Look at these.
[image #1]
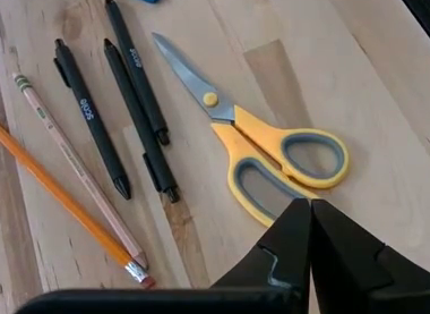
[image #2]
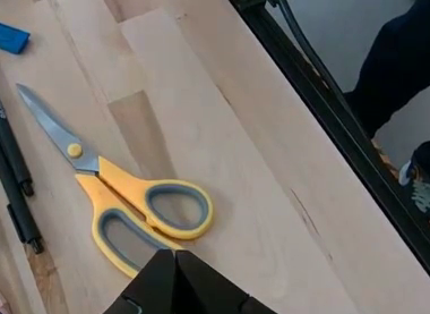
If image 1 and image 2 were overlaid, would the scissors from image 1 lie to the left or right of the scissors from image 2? right
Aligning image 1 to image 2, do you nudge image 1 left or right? left
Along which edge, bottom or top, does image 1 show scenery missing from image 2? bottom
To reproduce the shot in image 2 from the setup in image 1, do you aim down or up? up
